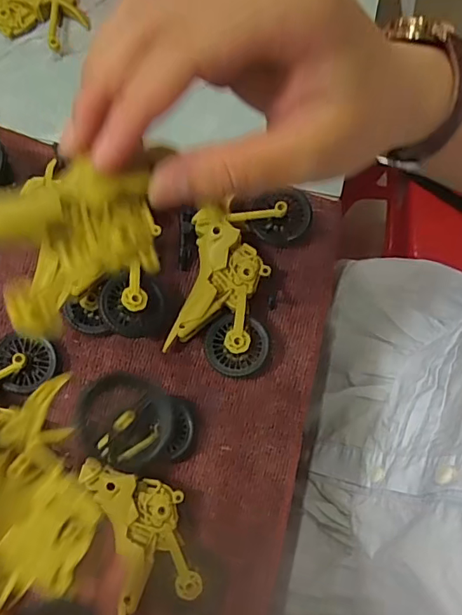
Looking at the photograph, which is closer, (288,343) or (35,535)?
(35,535)

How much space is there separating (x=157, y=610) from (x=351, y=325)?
257mm

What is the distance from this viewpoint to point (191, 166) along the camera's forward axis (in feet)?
0.55

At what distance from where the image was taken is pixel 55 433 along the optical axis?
0.17 m

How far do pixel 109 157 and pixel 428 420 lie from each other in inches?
9.96

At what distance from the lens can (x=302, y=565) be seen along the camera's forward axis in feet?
1.16

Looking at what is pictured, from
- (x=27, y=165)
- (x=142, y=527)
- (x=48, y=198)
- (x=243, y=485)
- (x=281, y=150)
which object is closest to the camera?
(x=48, y=198)

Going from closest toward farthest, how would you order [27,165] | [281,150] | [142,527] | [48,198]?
[48,198], [281,150], [142,527], [27,165]

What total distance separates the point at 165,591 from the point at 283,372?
0.458ft

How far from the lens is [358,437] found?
358 mm

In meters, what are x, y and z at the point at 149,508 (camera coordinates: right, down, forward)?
(-0.043, 0.108, 0.248)

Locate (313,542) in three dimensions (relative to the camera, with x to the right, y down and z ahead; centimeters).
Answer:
(6.3, 17.9, 35.5)

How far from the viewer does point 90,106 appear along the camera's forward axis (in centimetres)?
16.5

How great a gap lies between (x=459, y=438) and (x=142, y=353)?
0.18 meters

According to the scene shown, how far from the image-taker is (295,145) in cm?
17.4

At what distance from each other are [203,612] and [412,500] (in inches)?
5.41

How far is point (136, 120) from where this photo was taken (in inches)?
6.14

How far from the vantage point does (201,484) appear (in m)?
0.27

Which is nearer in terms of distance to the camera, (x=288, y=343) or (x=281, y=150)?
(x=281, y=150)

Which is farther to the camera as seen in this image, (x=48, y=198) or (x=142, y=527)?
(x=142, y=527)

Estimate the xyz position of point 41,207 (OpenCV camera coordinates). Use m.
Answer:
(-0.057, -0.029, 0.147)

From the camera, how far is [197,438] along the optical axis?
0.28 meters

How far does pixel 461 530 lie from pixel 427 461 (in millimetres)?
67
